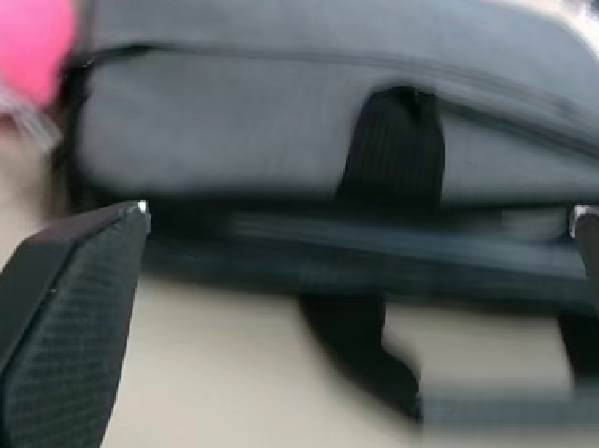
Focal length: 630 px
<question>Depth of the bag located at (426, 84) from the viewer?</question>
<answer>Around 27.3 centimetres.</answer>
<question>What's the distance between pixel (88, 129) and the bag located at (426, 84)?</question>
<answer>Around 14.5 centimetres.</answer>
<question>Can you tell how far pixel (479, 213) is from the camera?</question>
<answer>Around 24.7 centimetres.</answer>
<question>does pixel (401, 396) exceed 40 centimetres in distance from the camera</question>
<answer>No.</answer>
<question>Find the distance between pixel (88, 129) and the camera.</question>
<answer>Around 23.1 centimetres.</answer>
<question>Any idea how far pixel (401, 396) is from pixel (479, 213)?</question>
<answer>Around 7.7 centimetres.</answer>
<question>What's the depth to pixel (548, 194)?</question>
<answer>Around 25.5 centimetres.</answer>
